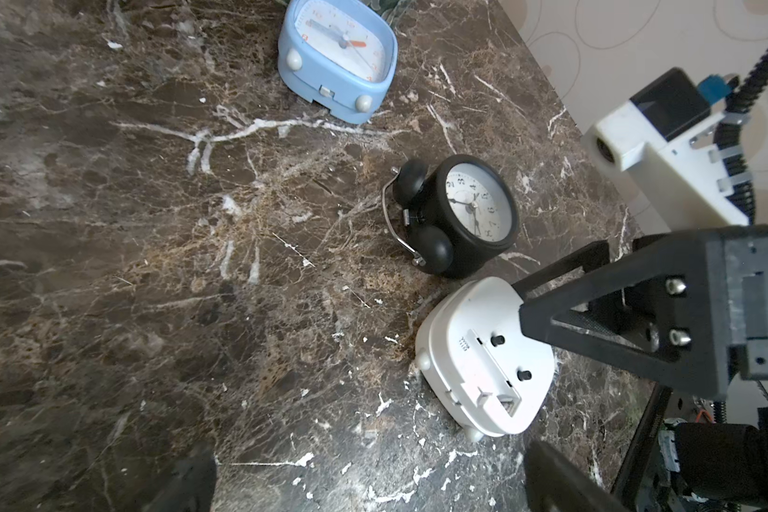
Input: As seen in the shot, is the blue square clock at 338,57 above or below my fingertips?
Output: above
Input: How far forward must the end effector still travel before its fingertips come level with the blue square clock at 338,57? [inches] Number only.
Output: 8.9
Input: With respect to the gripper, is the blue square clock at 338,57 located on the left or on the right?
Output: left
